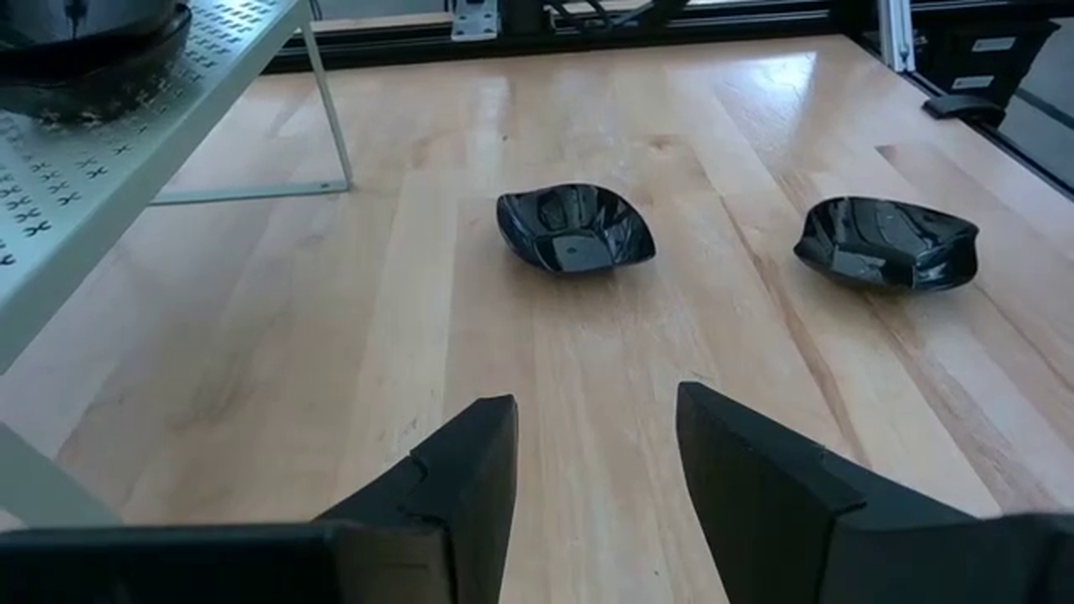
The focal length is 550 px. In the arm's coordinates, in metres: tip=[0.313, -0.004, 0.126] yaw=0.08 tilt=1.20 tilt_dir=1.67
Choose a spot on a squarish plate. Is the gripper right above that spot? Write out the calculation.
Squarish plate: at (573, 227)
Going straight down, the gripper lands: below the picture
Error right in the picture: about 0.004 m
Error up in the picture: about 0.222 m
Picture right, in the arm's axes = (cos(yaw), sin(yaw)) = (cos(0.08), sin(0.08)) = (0.997, 0.080)
Picture up, in the arm's axes = (-sin(yaw), cos(yaw)) = (-0.080, 0.997)
Move = error right * picture right + error up * picture up = 0.004 * (0.997, 0.080) + 0.222 * (-0.080, 0.997) = (-0.014, 0.222) m
New position = tip + move = (0.313, -0.004) + (-0.014, 0.222) = (0.299, 0.218) m
Distance to move = sqrt((-0.014)^2 + 0.222^2) = 0.222 m
Lined up (within 0.02 m)? 0.222 >= 0.02, so no
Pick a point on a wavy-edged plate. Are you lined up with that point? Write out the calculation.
Wavy-edged plate: at (886, 240)
Going straight down, the gripper lands: below the picture
Error right in the picture: about 0.180 m
Error up in the picture: about 0.185 m
Picture right, in the arm's axes = (cos(yaw), sin(yaw)) = (cos(0.08), sin(0.08)) = (0.997, 0.080)
Picture up, in the arm's axes = (-sin(yaw), cos(yaw)) = (-0.080, 0.997)
Move = error right * picture right + error up * picture up = 0.180 * (0.997, 0.080) + 0.185 * (-0.080, 0.997) = (0.165, 0.199) m
New position = tip + move = (0.313, -0.004) + (0.165, 0.199) = (0.478, 0.195) m
Distance to move = sqrt(0.165^2 + 0.199^2) = 0.259 m
Lined up (within 0.02 m)? 0.259 >= 0.02, so no
